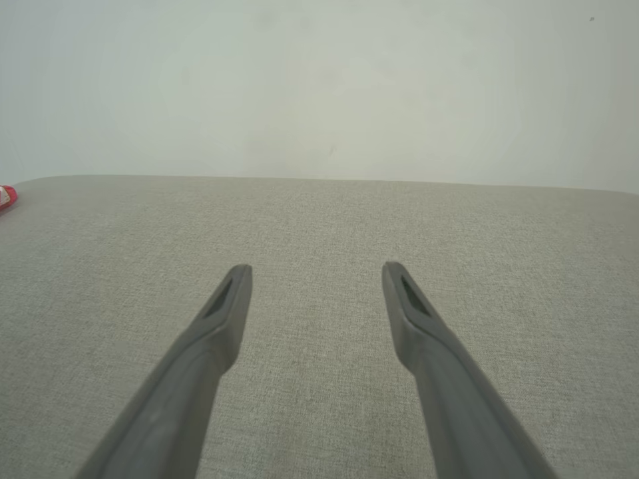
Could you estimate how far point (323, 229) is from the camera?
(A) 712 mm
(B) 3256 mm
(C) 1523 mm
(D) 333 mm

D

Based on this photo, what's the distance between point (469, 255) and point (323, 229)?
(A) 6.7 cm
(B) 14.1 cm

B

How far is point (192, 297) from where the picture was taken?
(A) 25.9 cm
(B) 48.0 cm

A

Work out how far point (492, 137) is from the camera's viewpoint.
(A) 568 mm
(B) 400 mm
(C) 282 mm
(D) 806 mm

A

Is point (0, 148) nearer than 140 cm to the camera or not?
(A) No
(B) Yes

B

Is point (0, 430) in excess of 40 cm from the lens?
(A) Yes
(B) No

B

